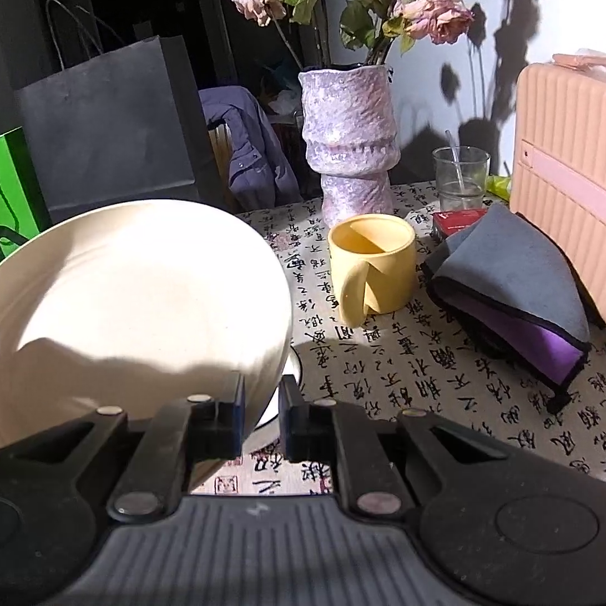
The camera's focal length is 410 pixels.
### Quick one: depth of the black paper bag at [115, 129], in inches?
20.0 inches

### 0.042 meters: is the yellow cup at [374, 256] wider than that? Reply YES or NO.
YES

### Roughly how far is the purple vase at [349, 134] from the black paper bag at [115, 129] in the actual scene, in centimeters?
31.5 centimeters

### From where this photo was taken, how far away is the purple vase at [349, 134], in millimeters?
514 millimeters

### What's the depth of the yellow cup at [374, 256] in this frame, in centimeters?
40.2 centimeters

